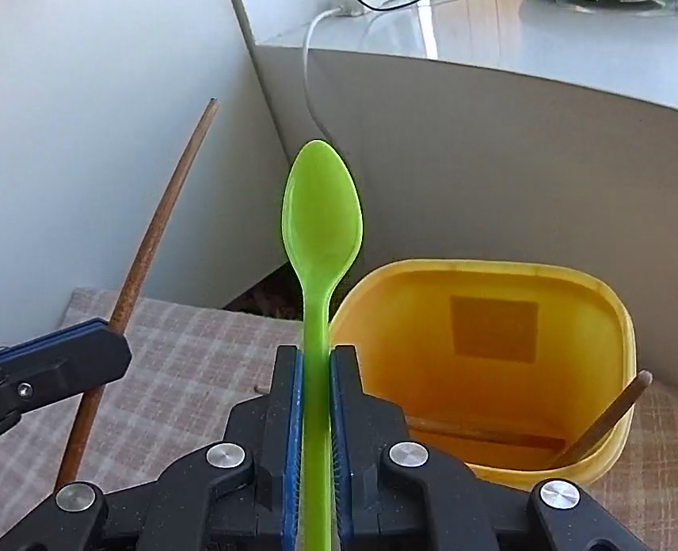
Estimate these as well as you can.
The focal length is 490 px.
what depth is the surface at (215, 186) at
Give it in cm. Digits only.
59.9
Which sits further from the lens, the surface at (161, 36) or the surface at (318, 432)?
surface at (161, 36)
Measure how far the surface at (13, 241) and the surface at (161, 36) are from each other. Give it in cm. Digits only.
28.6
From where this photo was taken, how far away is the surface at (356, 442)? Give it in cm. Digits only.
8.2
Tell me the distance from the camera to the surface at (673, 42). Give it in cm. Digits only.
29.8
